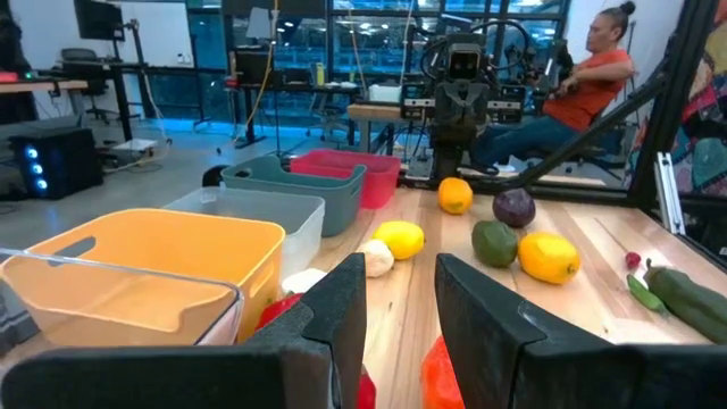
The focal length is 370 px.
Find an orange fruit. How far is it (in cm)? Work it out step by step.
Location: (456, 191)
Edges: (456, 178), (456, 214)
Size in pixels = 214 - 178 = 36 px
Physical size ≈ 6.1 cm
Depth = focal length × physical size / size in pixels = 370 × 6.1 / 36 = 62.7 cm
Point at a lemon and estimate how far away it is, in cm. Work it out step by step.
Location: (400, 233)
Edges: (385, 223), (417, 252)
Size in pixels = √((417 - 385)² + (252 - 223)²) = 43 px
Physical size ≈ 5.5 cm
Depth = focal length × physical size / size in pixels = 370 × 5.5 / 43 = 47.3 cm
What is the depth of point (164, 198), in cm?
300.9
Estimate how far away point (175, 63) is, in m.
4.589
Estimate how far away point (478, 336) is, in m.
0.074
